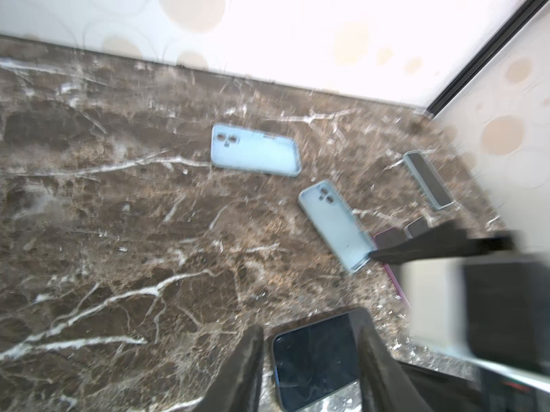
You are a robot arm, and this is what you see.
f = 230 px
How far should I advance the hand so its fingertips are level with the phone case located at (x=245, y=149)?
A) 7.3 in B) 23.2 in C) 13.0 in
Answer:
C
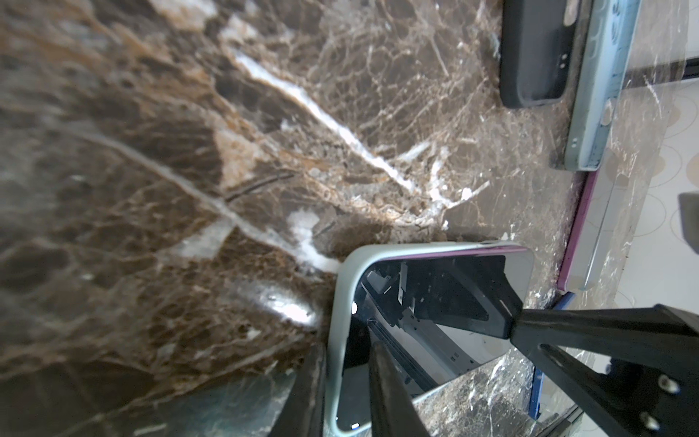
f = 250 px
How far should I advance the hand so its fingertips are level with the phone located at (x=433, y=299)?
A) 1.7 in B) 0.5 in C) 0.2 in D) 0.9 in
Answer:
D
